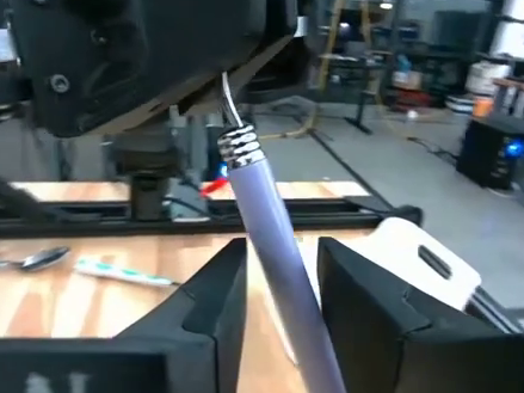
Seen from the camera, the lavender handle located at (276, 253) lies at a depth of 102 millimetres.
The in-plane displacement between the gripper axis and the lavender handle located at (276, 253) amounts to 5 millimetres left and 5 millimetres up.
